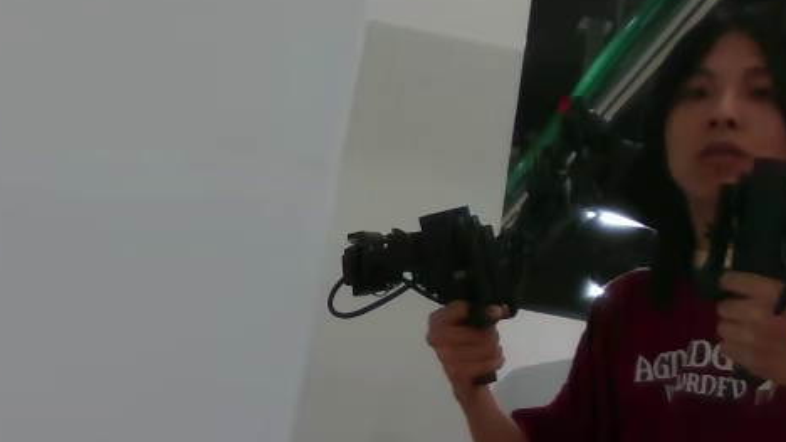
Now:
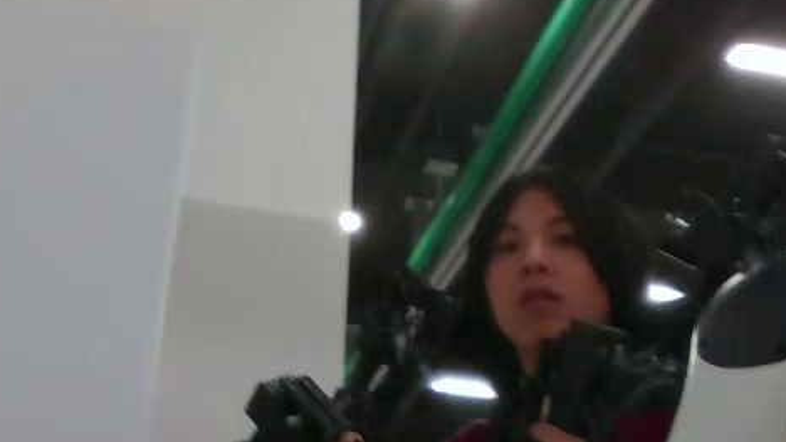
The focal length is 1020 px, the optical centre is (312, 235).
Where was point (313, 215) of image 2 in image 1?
[487, 43]
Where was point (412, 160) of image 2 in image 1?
out of view
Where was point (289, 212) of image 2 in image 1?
[462, 38]
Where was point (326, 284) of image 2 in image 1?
[494, 115]
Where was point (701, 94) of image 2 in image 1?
out of view
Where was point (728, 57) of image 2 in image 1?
out of view
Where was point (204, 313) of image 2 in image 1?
[369, 137]
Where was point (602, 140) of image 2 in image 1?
out of view
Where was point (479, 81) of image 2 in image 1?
out of view
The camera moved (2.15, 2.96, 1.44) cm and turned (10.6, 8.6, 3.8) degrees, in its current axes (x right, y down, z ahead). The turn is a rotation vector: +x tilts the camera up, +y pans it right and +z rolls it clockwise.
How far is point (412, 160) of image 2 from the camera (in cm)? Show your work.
In image 1: out of view, so can't triangulate
Depth: about 553.9 cm
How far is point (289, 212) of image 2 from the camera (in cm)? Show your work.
In image 1: (462, 38)
Lens distortion: small
Without the rotation = (462, 38) rotated by (-10.6, -8.6, -3.8) degrees = (299, 226)
Shift in y = 226 - 212 = 14 px
Pixels from centre = 226 - 235 = -9 px
Depth = (focal length * move down - pixels from centre * move ahead) / shift = (1020 * 2.96 - (-9) * 1.44) / 14 = (3019.2 - (-12.96)) / 14 = 3032.16 / 14 = 216.6 cm
